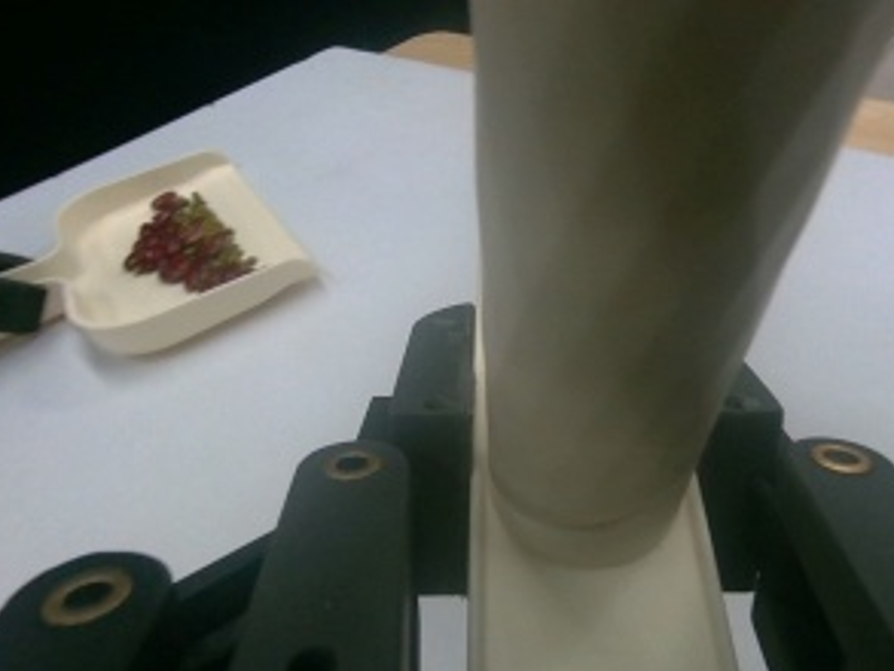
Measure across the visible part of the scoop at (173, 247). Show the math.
True size ≈ 11.9 cm
Edges: (46, 312), (259, 205)
Size in pixels = √((259 − 46)² + (312 − 205)²) = 238 px
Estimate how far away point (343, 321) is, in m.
0.289
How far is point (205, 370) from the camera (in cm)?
27.9
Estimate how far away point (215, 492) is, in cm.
22.9
